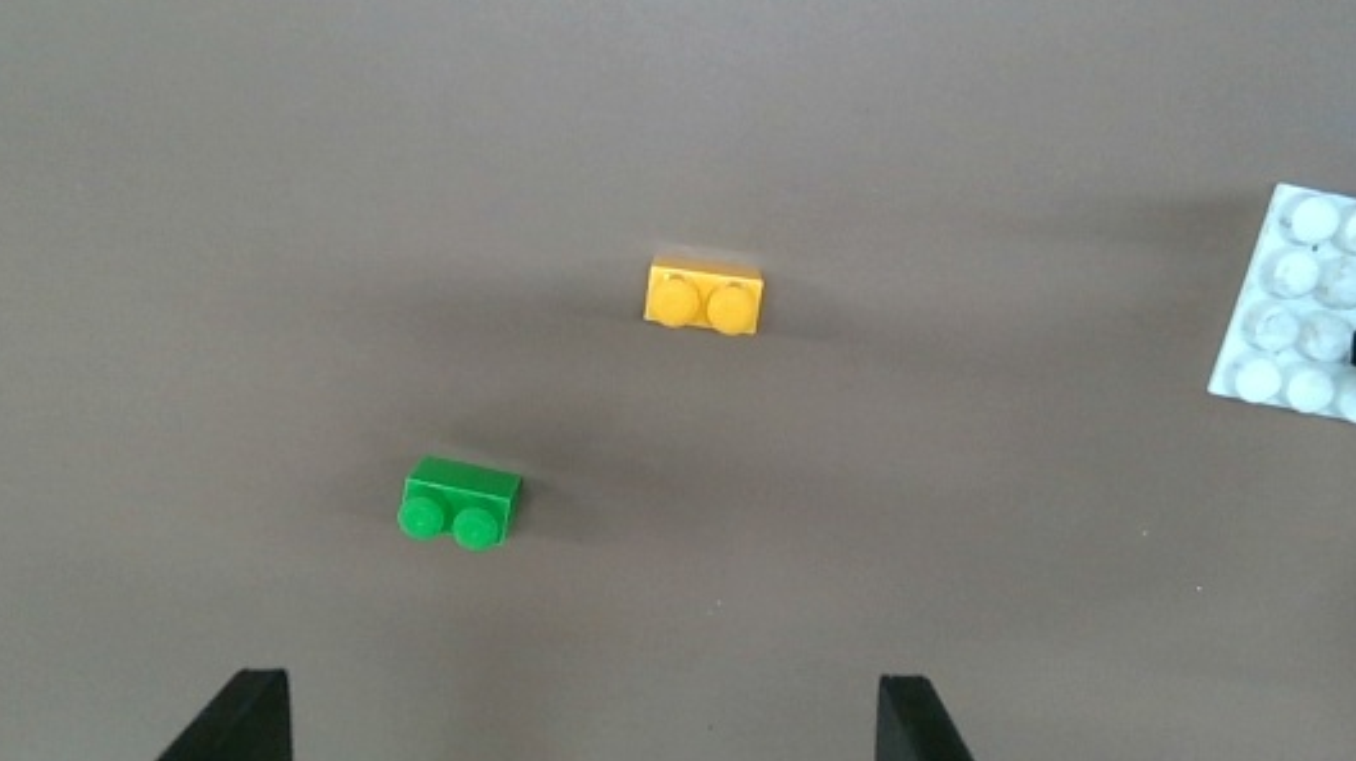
1. Would a robot be mistaken if it reported that the small orange-yellow plastic two-stud block seen at (x=690, y=295) appears right of the green brick seen at (x=465, y=500) in the camera image?
no
2. If a laser pointer's dot moved from the small orange-yellow plastic two-stud block seen at (x=690, y=295) to the green brick seen at (x=465, y=500) on a screen displaying this picture, would it travel right or left?
left
